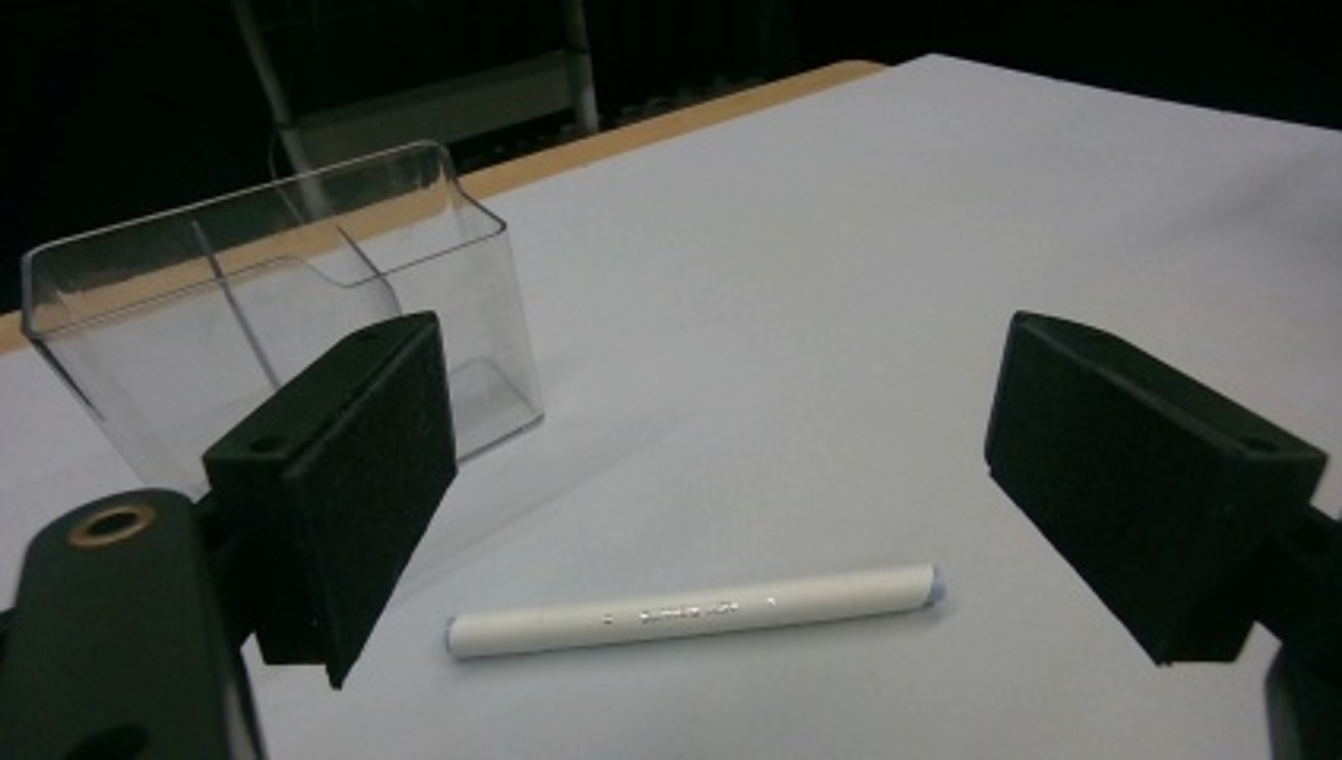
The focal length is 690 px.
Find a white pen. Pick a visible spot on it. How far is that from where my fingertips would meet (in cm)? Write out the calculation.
Where the fingertips would meet: pixel (732, 392), depth ≈ 11.2 cm
White pen: pixel (897, 590), depth ≈ 20.5 cm
Forward = object depth − fingertip depth = 20.5 − 11.2 = 9.3 cm
Right of the fingertips ≈ 5.8 cm
Down from the fingertips ≈ 6.1 cm
Distance = √(forward² + right² + down²) = √(9.3² + 5.8² + 6.1²) = 12.5 cm
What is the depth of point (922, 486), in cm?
24.9
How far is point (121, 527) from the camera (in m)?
0.064
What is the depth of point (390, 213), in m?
0.257
